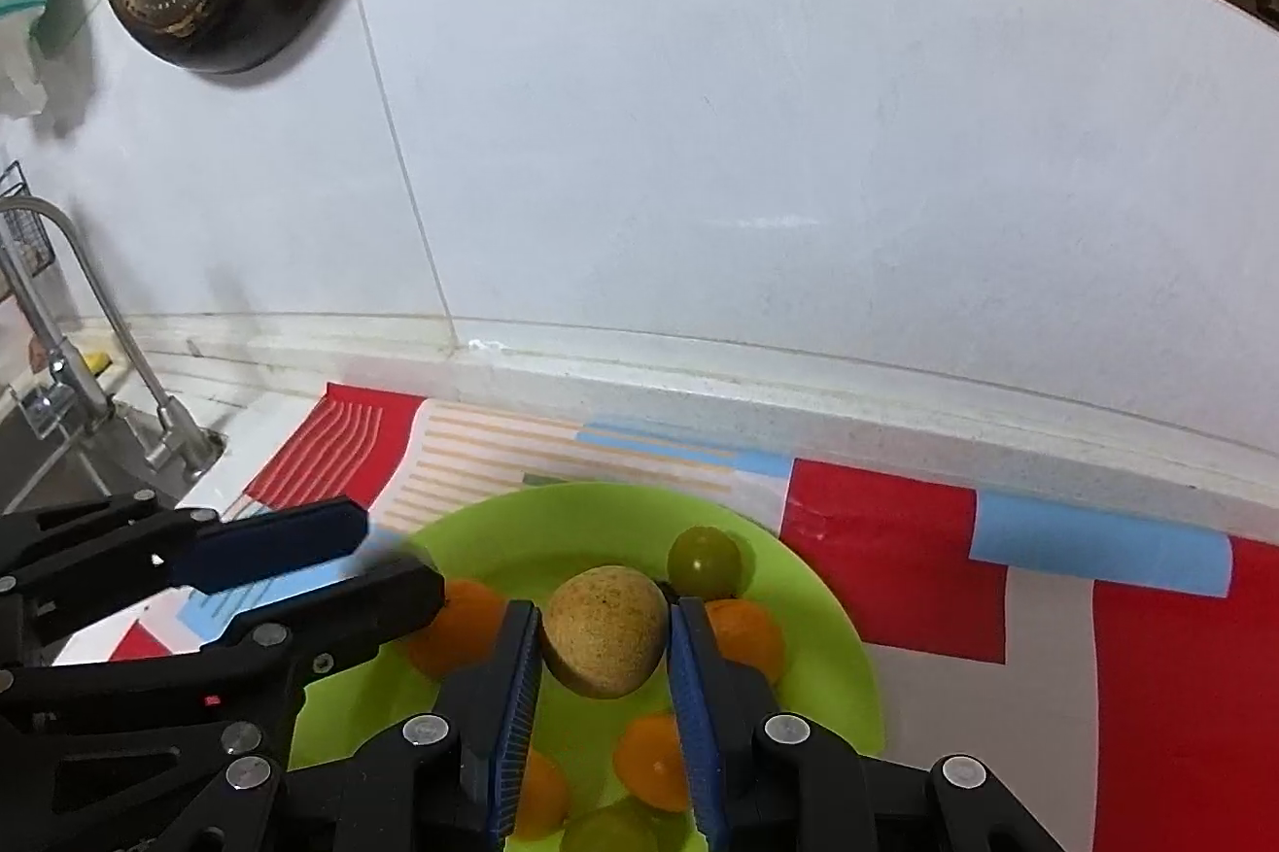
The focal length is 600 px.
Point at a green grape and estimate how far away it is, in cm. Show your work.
Position in the image: (705, 557)
Edge pixels: (669, 555), (741, 570)
Apparent size = √((741 - 669)² + (570 - 555)²) = 74 px
True size ≈ 2.6 cm
Distance = focal length · true size / apparent size = 600 · 2.6 / 74 = 21.1 cm
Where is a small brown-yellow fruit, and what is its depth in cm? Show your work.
Position in the image: (603, 622)
Edge pixels: (605, 566), (605, 698)
Apparent size = 698 - 566 = 132 px
True size ≈ 2.5 cm
Distance = focal length · true size / apparent size = 600 · 2.5 / 132 = 11.4 cm
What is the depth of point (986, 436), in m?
0.215
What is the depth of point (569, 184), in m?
0.231
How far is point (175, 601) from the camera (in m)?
0.252
